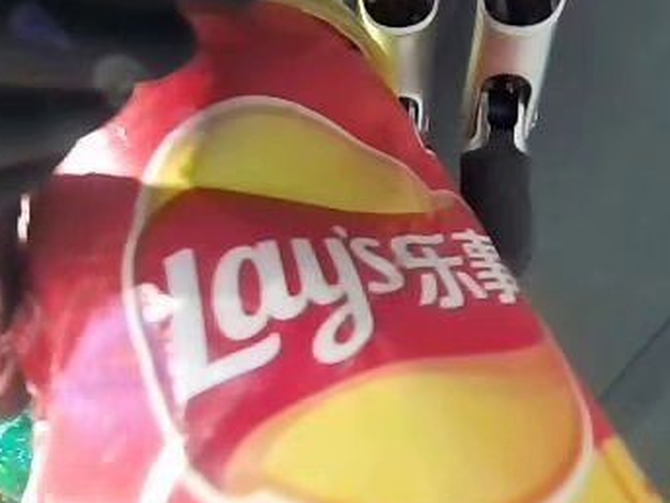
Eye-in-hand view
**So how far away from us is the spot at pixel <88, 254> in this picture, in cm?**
Estimated at 7.6 cm.

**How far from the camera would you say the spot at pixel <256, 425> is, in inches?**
The depth is 2.6 in.

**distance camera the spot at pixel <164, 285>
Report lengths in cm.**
7.0 cm, roughly.

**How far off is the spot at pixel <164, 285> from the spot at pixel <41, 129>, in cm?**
Just about 2.1 cm.

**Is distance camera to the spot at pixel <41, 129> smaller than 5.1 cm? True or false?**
False.

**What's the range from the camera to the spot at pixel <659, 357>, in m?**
Estimated at 0.491 m.

